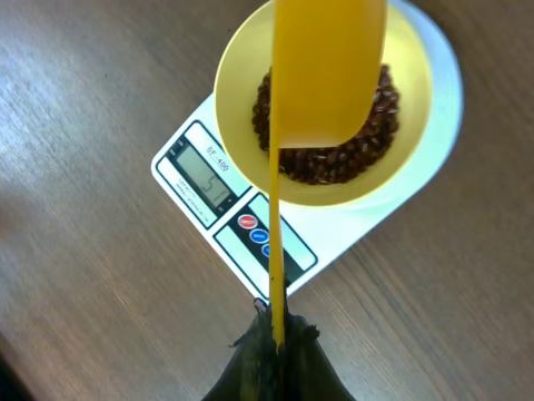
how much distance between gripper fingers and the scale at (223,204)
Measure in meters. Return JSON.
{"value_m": 0.194}
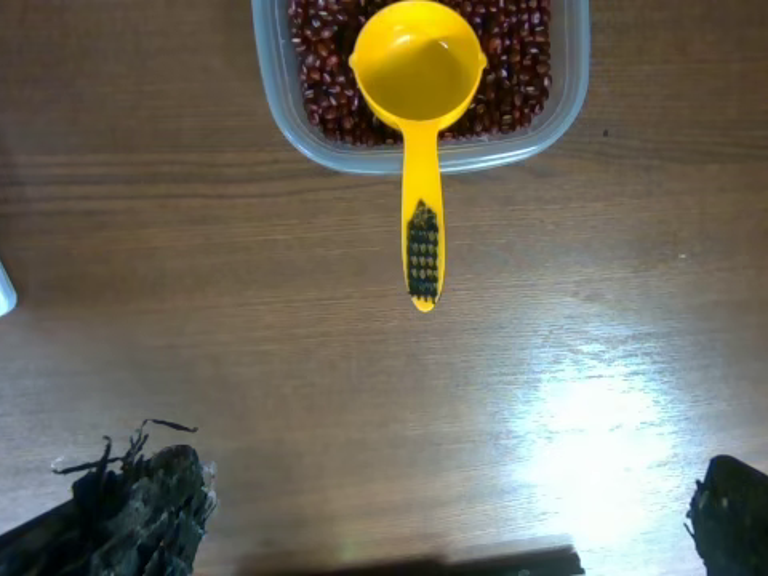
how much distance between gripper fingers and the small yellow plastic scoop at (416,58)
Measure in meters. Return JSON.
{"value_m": 0.239}
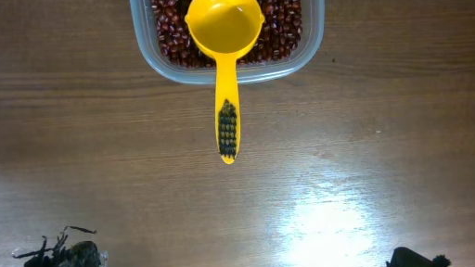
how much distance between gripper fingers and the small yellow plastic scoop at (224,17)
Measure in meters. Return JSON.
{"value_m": 0.240}
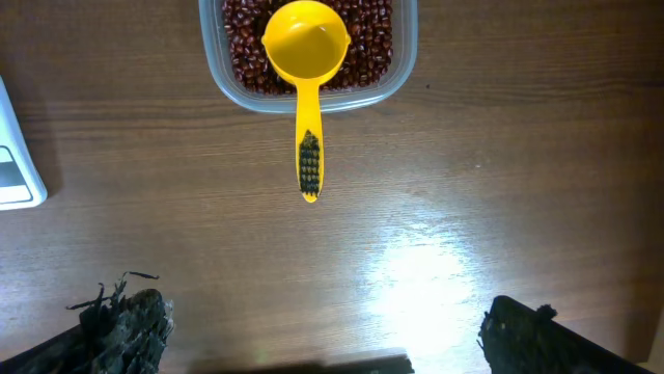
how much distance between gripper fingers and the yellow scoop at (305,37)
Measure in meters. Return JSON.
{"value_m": 0.239}
